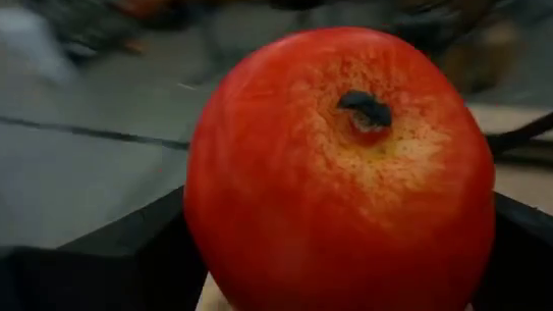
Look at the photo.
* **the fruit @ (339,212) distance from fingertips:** 4.6 cm
